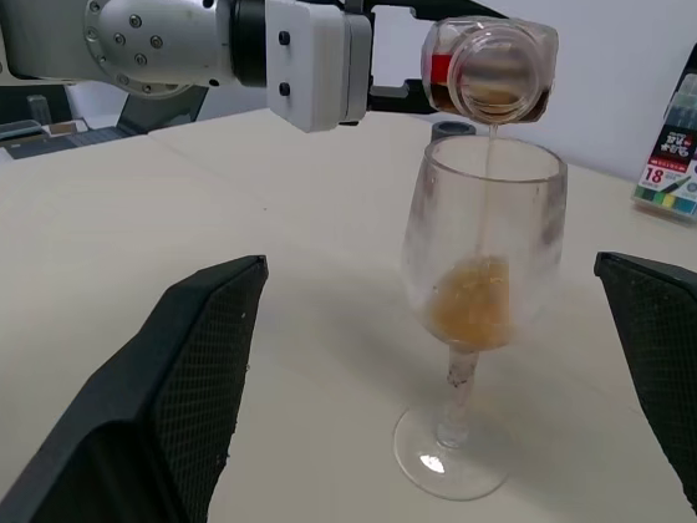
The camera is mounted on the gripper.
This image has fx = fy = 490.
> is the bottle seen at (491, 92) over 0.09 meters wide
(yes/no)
No.
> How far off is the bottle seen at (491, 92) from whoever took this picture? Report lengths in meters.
From the viewpoint of this photo, the bottle seen at (491, 92) is 0.198 meters away.
